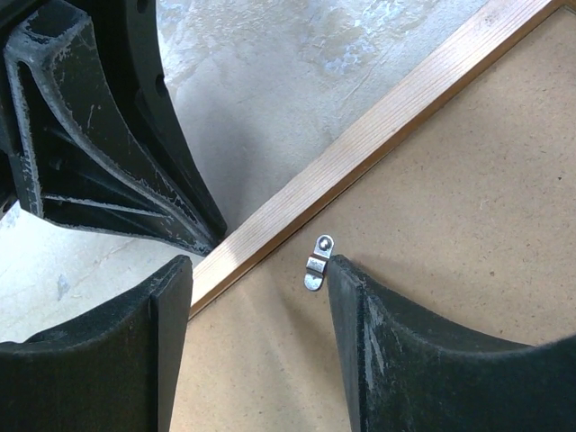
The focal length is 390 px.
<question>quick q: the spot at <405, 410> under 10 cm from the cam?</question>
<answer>yes</answer>
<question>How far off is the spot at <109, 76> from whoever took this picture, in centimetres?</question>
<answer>13.4</answer>
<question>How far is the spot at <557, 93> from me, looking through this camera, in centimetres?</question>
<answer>13.5</answer>
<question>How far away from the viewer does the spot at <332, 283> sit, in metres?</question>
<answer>0.142</answer>
